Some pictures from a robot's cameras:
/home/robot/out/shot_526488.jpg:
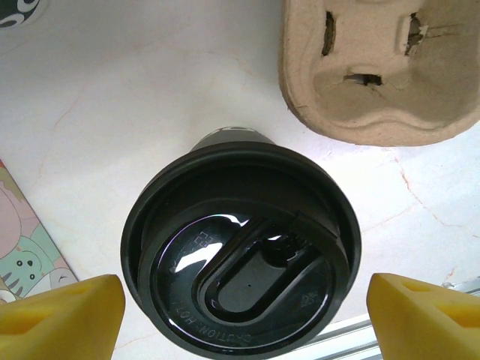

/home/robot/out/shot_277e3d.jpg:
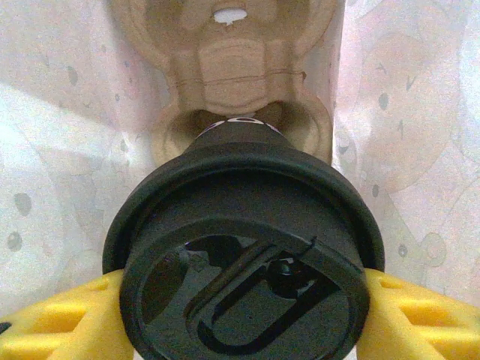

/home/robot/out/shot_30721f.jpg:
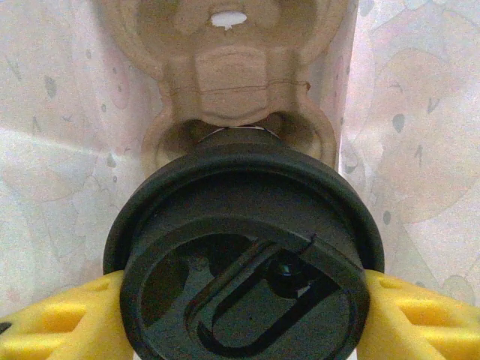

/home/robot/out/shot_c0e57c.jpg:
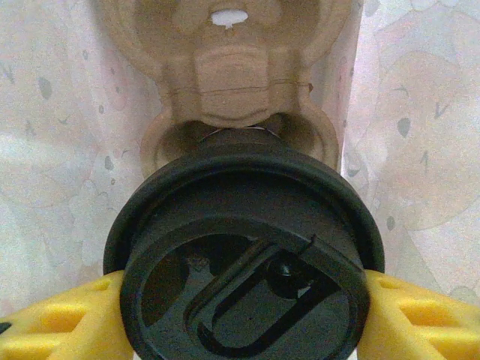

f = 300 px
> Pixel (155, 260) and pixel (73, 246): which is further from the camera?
pixel (73, 246)
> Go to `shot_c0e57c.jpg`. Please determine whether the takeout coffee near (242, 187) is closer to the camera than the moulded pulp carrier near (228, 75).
yes
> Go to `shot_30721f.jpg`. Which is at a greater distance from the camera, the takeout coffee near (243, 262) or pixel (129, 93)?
pixel (129, 93)
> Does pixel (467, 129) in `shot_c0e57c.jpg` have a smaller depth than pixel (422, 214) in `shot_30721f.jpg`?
yes
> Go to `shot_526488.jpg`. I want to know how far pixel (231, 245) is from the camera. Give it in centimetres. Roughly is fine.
9 cm
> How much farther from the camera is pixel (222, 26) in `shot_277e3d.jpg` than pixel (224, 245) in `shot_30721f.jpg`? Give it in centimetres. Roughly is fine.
9 cm
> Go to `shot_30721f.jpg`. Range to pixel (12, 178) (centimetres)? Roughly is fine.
8 cm
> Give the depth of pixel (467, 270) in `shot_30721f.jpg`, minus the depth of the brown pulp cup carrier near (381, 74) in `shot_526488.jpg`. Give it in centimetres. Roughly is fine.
-8 cm
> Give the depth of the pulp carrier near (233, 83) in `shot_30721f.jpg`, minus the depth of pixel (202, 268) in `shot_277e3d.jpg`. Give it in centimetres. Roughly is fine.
7 cm
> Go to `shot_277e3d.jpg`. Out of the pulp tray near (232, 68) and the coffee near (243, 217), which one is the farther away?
the pulp tray
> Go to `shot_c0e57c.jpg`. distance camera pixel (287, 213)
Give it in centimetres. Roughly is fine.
7 cm
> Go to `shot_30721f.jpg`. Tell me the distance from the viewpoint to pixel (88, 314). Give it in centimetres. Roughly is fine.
7 cm
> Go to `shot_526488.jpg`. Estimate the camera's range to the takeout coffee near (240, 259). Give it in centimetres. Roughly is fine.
9 cm
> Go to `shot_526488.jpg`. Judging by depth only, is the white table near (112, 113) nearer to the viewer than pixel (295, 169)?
no
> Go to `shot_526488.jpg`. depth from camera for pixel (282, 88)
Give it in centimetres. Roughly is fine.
14 cm
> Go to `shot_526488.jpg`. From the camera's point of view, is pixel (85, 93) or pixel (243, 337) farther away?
pixel (85, 93)
